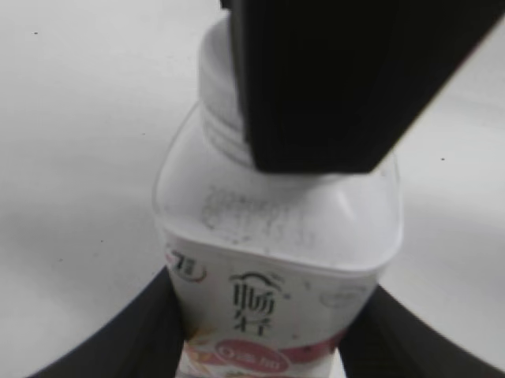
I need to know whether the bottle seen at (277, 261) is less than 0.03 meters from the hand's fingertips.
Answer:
no
